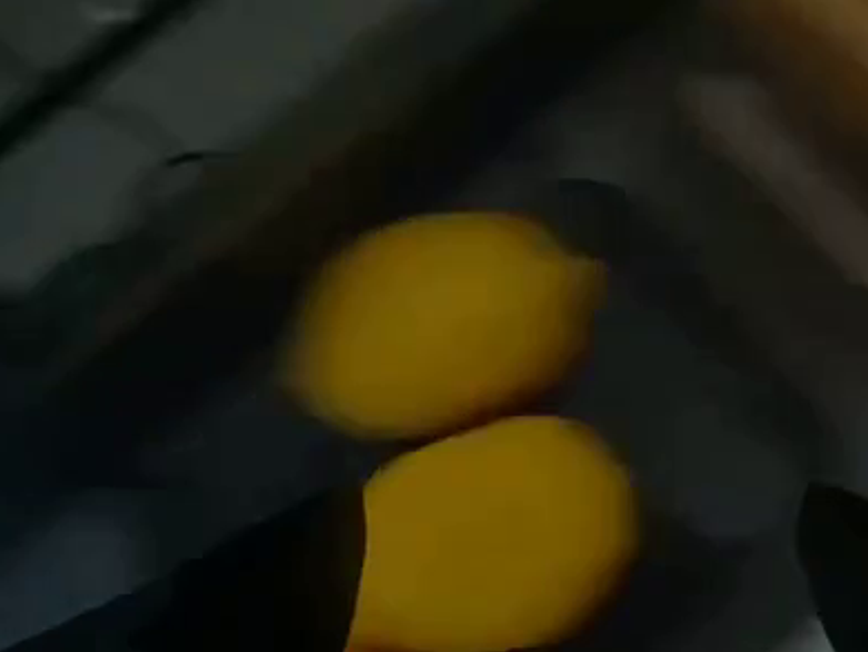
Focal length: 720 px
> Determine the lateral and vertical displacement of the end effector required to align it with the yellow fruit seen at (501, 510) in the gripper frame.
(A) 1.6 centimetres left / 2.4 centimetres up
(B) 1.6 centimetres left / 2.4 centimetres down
B
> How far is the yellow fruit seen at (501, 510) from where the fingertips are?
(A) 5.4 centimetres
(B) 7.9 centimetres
A
